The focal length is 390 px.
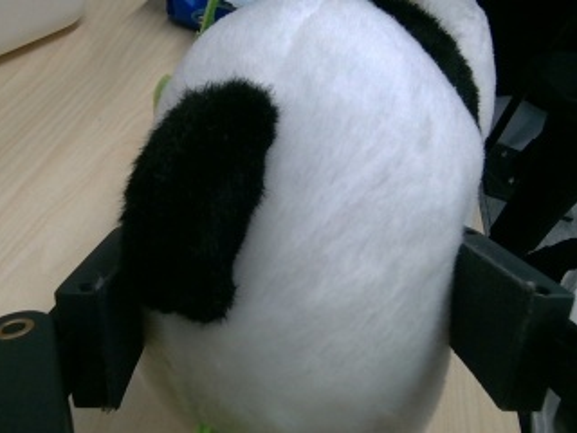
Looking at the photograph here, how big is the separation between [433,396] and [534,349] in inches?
1.10

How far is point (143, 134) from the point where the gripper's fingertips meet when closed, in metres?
0.188

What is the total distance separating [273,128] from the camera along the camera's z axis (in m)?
0.067

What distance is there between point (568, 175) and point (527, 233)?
97mm

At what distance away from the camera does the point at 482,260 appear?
7.7 centimetres

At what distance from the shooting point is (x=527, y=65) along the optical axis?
405mm

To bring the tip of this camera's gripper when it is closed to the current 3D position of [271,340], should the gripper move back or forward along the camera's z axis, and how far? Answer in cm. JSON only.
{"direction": "back", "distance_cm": 4.3}

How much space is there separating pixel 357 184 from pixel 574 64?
450 millimetres

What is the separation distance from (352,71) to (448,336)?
0.059 m

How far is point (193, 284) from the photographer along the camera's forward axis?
0.218 ft

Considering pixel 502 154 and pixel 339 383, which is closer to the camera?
pixel 339 383

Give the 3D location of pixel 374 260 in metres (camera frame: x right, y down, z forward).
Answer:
(0.015, 0.008, 0.070)

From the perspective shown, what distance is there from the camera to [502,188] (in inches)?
55.44

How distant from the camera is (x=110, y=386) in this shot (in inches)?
2.78

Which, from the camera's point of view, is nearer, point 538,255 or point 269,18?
point 269,18

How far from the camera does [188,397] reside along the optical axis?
0.084 metres

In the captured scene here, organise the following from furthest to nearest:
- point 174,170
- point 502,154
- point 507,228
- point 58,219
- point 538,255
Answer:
point 502,154, point 507,228, point 538,255, point 58,219, point 174,170

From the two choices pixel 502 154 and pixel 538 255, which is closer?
pixel 538 255

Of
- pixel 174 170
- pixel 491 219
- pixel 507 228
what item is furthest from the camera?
pixel 491 219

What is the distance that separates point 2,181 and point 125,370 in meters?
0.196

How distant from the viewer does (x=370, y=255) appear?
70mm

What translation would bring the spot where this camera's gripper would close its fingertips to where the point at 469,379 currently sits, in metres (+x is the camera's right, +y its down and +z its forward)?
(0.093, 0.076, 0.094)

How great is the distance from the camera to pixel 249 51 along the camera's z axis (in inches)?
2.87

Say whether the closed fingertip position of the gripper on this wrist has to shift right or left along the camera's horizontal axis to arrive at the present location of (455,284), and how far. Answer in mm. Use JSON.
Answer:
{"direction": "right", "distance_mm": 35}

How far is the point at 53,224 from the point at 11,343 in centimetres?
17.0

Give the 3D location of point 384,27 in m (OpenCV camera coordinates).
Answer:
(0.018, -0.036, 0.076)

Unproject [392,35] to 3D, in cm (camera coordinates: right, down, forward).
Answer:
(1.9, -3.4, 7.6)
